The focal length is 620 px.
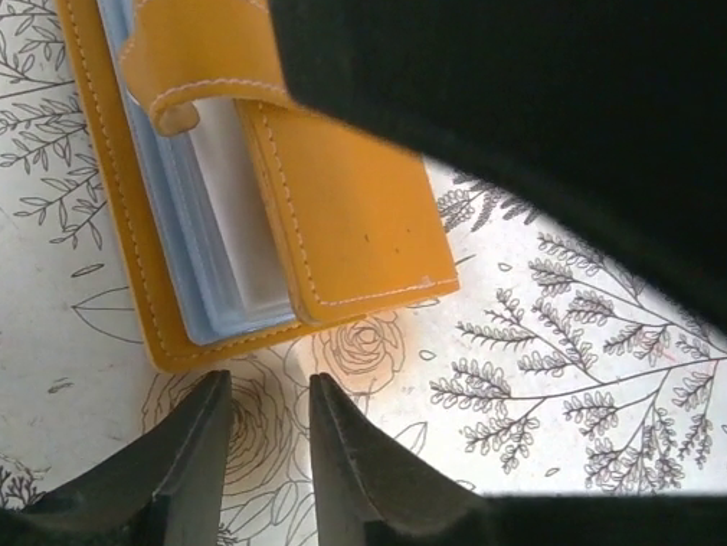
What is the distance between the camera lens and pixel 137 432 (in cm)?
13.9

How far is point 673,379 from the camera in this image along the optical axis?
0.675ft

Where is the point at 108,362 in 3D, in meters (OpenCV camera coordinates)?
(-0.060, 0.021, 0.139)

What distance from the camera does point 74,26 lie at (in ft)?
0.473

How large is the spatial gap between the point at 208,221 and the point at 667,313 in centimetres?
15.1

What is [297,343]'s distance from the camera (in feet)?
0.521

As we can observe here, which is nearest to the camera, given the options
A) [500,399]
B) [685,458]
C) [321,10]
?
[321,10]

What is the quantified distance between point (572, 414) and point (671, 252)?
160mm

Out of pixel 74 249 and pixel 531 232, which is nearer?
pixel 74 249

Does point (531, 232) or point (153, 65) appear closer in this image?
point (153, 65)

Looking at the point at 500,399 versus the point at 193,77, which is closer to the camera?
the point at 193,77

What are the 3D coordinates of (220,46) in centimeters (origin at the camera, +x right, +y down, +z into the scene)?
(-2.4, -3.7, 10.3)

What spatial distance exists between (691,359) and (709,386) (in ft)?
0.035

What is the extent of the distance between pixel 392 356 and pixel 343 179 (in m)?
0.058

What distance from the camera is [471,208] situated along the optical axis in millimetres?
188

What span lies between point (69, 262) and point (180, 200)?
31 millimetres

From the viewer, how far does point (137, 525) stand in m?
0.058

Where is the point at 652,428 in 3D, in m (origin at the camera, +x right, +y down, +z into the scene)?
(0.087, 0.048, 0.199)

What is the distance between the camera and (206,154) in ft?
0.463

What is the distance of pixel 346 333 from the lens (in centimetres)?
16.5

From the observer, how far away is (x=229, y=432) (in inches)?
5.60

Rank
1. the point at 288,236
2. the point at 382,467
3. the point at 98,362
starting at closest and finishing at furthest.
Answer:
the point at 382,467 < the point at 288,236 < the point at 98,362

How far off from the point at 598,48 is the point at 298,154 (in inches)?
3.44
